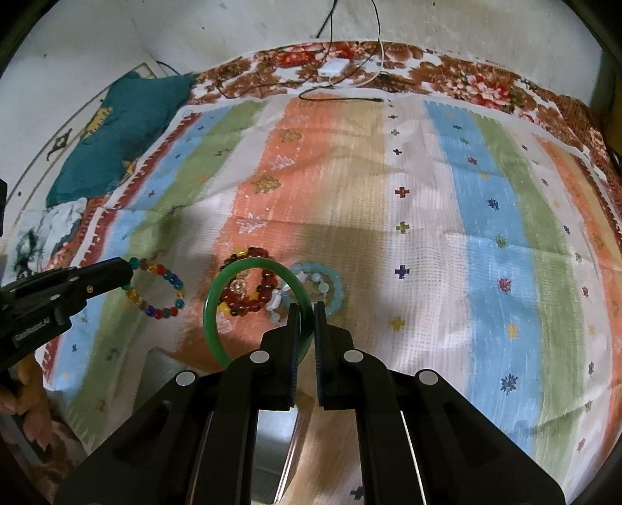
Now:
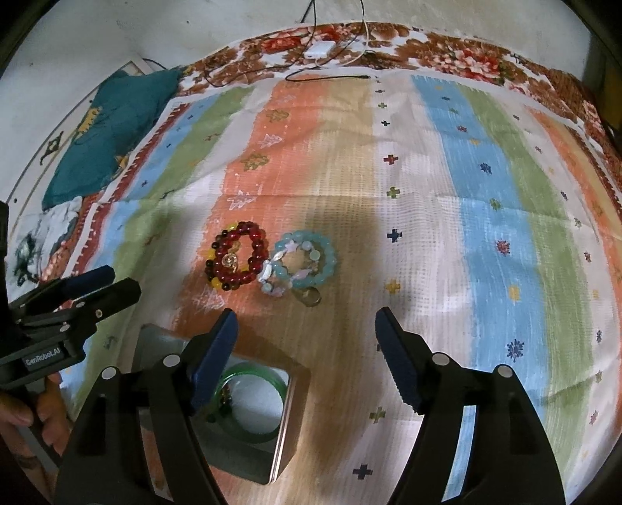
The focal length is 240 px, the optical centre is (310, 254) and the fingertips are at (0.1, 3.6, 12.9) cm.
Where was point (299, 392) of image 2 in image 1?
[305, 422]
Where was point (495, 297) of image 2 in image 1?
[494, 335]
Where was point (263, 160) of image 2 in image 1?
[275, 184]
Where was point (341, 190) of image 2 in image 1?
[352, 222]
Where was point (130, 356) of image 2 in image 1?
[134, 375]
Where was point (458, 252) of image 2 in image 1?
[462, 291]
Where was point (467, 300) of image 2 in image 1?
[467, 338]
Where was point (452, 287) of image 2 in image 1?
[453, 325]
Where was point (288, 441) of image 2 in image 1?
[292, 465]
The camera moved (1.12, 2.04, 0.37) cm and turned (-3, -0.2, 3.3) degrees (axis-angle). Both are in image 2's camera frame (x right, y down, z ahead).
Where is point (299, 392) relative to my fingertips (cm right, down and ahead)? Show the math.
In image 1: (305, 422)
Lens distortion: too large to triangulate
Depth by eye ~ 15.2 cm
Right of the camera ~ -0.8 cm
Down from the camera ~ 9.9 cm
From the fingertips = (right, down, depth) - fingertips = (-0.8, 9.9, 15.2) - (0.1, 3.6, 12.9) = (-0.9, 6.3, 2.3) cm
Between the fingers? no
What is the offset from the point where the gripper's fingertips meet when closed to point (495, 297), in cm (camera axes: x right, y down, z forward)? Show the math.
In image 1: (494, 335)
Lens distortion: too large to triangulate
Depth by eye ~ 18.5 cm
Right of the camera ~ 18.7 cm
Down from the camera ~ 4.4 cm
From the fingertips = (right, down, depth) - fingertips = (18.7, 4.4, 18.5) - (0.1, 3.6, 12.9) = (18.6, 0.8, 5.6) cm
Between the fingers? no
